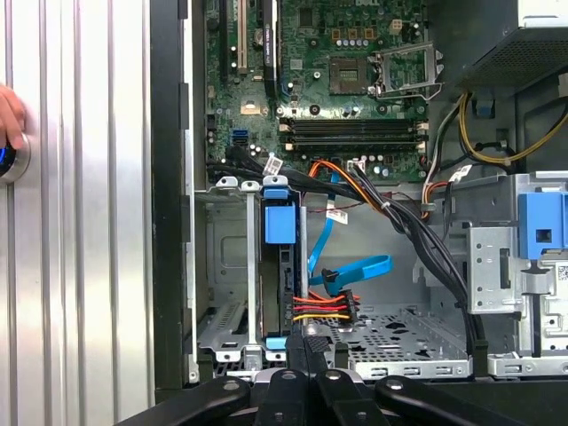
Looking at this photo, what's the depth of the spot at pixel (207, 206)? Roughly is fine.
About 40 cm
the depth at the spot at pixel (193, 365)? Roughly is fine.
About 24 cm
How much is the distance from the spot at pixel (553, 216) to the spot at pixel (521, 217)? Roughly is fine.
About 2 cm
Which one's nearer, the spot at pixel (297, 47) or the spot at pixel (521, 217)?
The spot at pixel (521, 217)
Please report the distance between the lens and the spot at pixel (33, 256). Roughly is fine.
About 41 cm
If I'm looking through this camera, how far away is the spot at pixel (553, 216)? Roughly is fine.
About 24 cm
